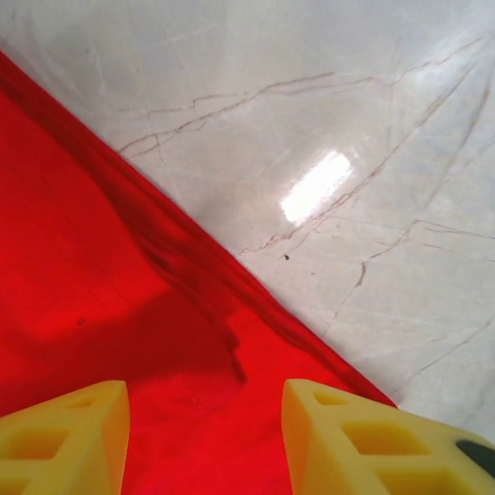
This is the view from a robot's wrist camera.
The gripper should point straight at the red t-shirt at (8, 279). How far must it move in each in-plane direction? Measure in centimetres. No need to be exact. Just the number. Positive means right and down.
(-6, -1)
Along the gripper's pointing direction, would the red t-shirt at (8, 279) lie beyond a 2cm advance? (yes/no)
Yes.
